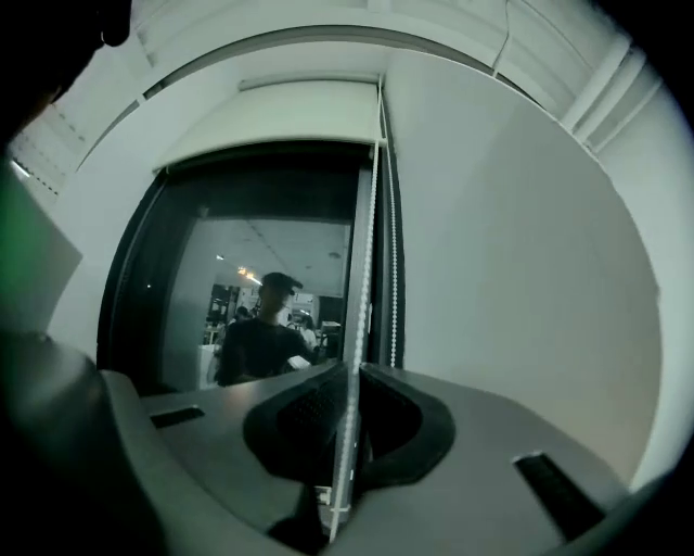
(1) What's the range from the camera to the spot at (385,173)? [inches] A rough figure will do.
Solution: ~12in
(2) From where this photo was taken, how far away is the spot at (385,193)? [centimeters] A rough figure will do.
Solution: ~29cm
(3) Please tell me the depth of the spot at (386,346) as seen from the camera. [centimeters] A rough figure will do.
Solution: ~21cm
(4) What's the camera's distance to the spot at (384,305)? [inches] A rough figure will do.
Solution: ~9in
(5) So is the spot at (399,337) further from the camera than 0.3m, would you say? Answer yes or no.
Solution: no
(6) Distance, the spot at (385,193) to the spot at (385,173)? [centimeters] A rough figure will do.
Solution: ~6cm
